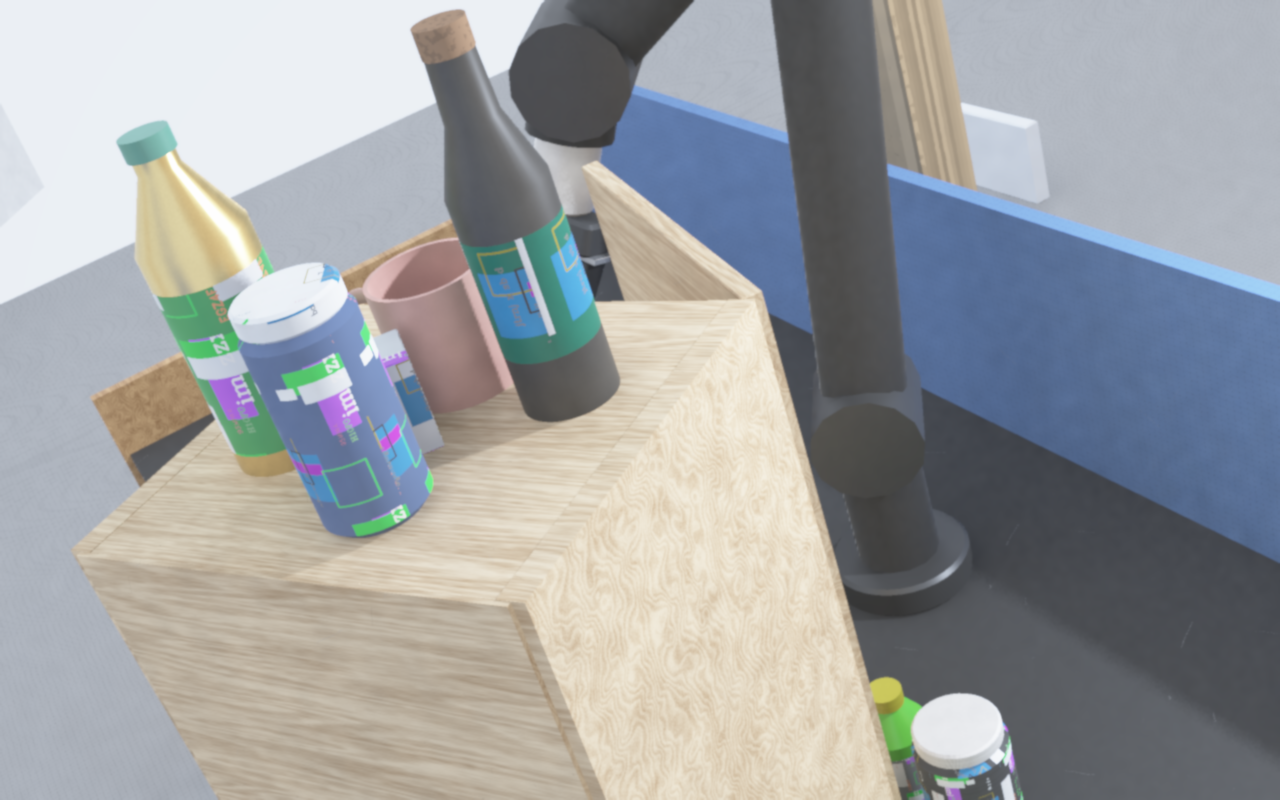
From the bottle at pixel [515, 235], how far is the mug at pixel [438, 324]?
0.10m

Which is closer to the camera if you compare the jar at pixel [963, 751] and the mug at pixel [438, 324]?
the mug

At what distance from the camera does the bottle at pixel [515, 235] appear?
0.81m

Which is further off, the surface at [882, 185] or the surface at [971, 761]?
the surface at [882, 185]

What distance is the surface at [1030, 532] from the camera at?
1.59m

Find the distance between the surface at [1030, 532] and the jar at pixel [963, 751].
0.48m

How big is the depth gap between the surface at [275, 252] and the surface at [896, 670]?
3.35m

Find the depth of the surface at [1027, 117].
4.08m

